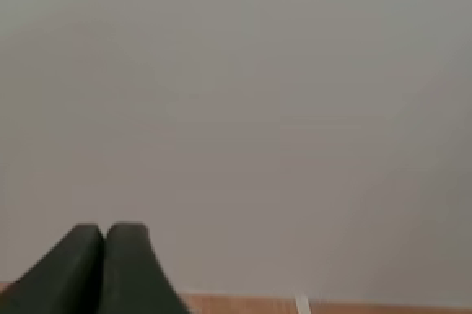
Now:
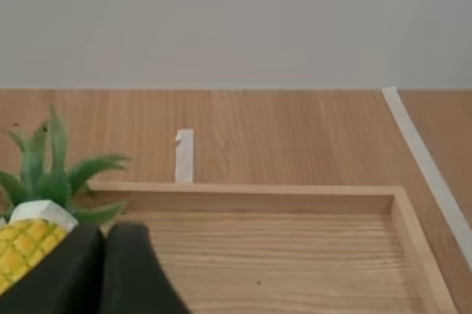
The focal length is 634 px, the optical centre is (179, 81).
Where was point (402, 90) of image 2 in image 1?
[312, 300]
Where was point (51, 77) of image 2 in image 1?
[7, 269]
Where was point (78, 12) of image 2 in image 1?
[37, 218]
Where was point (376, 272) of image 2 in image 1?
out of view
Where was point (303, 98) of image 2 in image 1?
[226, 303]
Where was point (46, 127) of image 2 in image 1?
out of view
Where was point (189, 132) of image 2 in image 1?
out of view
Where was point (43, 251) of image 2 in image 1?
out of view
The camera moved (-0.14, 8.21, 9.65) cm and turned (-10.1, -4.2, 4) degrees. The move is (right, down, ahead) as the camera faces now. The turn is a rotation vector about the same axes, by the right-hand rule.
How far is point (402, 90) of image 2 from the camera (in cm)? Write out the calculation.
Match in image 1: (312, 300)
Lens distortion: small
With the camera's turn undone = (312, 300) rotated by (10.1, 4.2, -4) degrees = (366, 173)
Parallax in y = 173 − 90 = 83 px
Pixels from centre = 173 − 81 = 92 px
Depth = (focal length × move down − pixels from centre × move ahead) ÷ parallax = (634 × 8.21 − 92 × 9.65) ÷ 83 = (5205.14 − 887.8) ÷ 83 = 4317.34 ÷ 83 = 52.0 cm
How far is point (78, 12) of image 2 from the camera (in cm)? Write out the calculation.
Match in image 1: (37, 218)
Lens distortion: small
With the camera's turn undone = (37, 218) rotated by (10.1, 4.2, -4) degrees = (94, 111)
Parallax in y = 111 − 12 = 99 px
Pixels from centre = 111 − 81 = 30 px
Depth = (focal length × move down − pixels from centre × move ahead) ÷ parallax = (634 × 8.21 − 30 × 9.65) ÷ 99 = (5205.14 − 289.5) ÷ 99 = 4915.64 ÷ 99 = 49.7 cm
